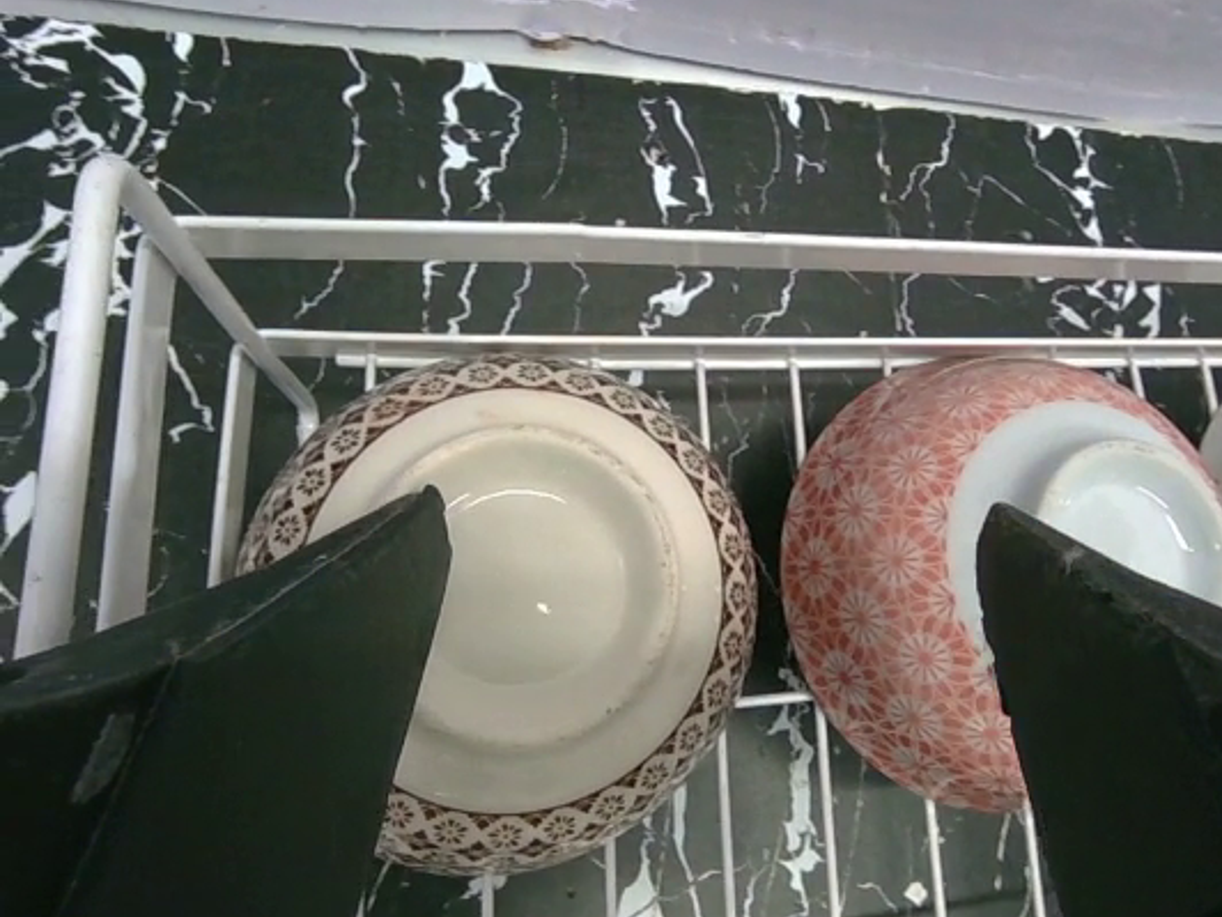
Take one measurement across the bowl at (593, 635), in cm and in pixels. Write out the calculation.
Real span ≈ 9.3 cm
Edge pixels: (407, 373), (630, 824)
Span in the image = √((630 − 407)² + (824 − 373)²) = 503 px
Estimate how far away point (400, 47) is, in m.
0.282
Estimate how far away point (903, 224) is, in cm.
31.1
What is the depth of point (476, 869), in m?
0.165
